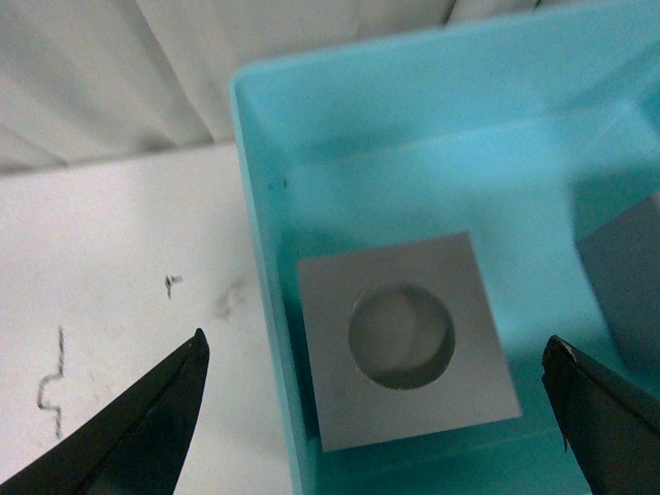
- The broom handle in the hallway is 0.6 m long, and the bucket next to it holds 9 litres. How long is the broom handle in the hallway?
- The broom handle in the hallway is 0.6 m long.
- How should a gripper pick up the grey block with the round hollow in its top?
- Grip it by two opposite flat sides and lift it straight up, keeping the fingers clear of the wall beside it.
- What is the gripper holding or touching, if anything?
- Nothing
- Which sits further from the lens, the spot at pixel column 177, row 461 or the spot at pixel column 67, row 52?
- the spot at pixel column 67, row 52
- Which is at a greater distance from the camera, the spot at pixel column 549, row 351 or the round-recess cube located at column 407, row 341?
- the round-recess cube located at column 407, row 341
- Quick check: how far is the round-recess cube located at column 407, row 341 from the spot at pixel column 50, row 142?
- approx. 28.4 cm
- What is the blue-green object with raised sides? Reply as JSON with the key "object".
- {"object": "open bin"}
